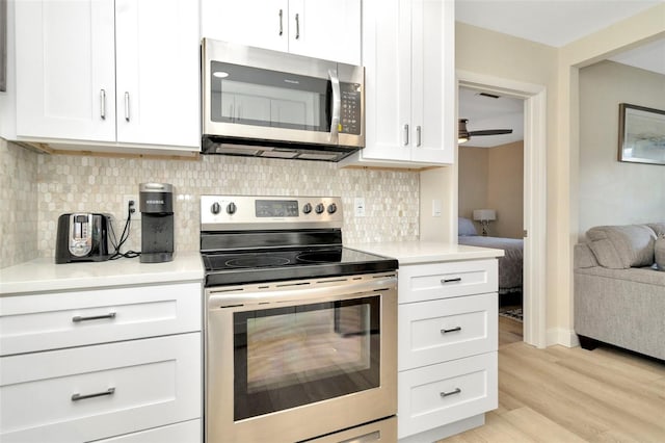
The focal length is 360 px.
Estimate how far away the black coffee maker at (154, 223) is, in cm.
167.5
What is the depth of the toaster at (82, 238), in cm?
149.4
